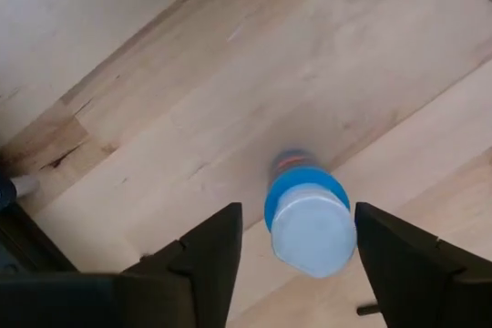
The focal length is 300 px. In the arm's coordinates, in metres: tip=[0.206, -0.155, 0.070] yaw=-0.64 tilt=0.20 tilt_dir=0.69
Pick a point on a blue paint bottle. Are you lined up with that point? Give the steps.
Blue paint bottle: at (312, 219)
Where the gripper would land: (300, 217)
Error right in the image ≈ 0.003 m
Error up in the image ≈ 0.003 m
Image right, in the arm's axes = (cos(yaw), sin(yaw)) = (cos(-0.64), sin(-0.64)) = (0.802, -0.597)
Image up, in the arm's axes = (-sin(yaw), cos(yaw)) = (0.597, 0.802)
Move = error right × image right + error up × image up = 0.003 × (0.802, -0.597) + 0.003 × (0.597, 0.802) = (0.004, 0.001) m
Target = tip + move = (0.206, -0.155) + (0.004, 0.001) = (0.210, -0.154) m
Length of the move = √(0.004² + 0.001²) = 0.004 m
Lined up (within 0.02 m)? 0.004 < 0.02, so yes
